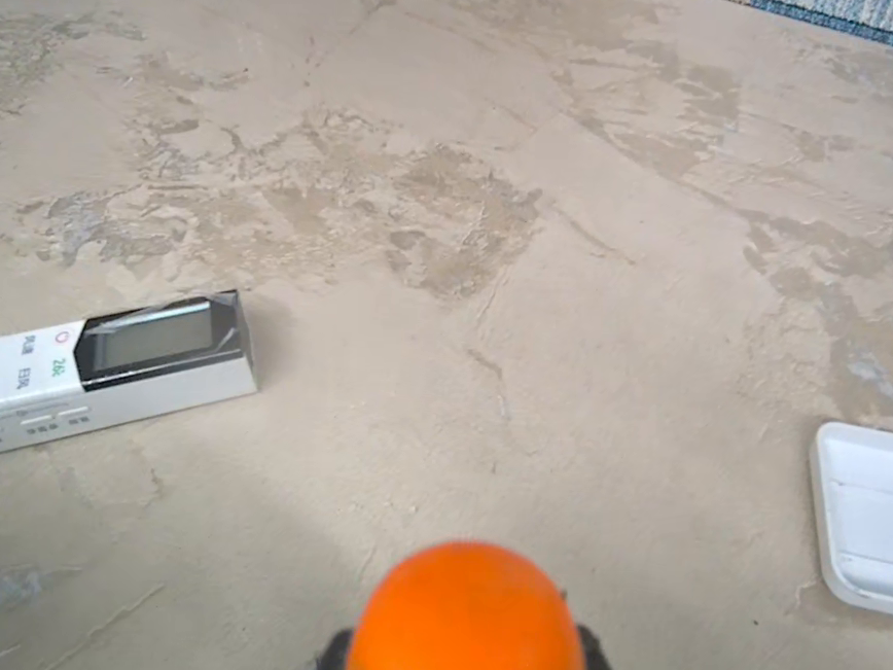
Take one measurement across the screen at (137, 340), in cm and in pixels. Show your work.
True size ~ 3.8 cm
Opposite edges: (94, 350), (210, 325)
Size in the image = sqrt((210 - 94)**2 + (350 - 325)**2) = 119 px
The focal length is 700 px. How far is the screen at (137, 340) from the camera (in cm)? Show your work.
Depth = focal length * true size / size in the image = 700 * 3.8 / 119 = 22.4 cm
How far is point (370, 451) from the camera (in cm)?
23.7
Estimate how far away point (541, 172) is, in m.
0.333
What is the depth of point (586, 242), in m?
0.303
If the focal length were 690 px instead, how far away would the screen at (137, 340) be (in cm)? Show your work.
Depth = focal length * true size / size in the image = 690 * 3.8 / 119 = 22.0 cm
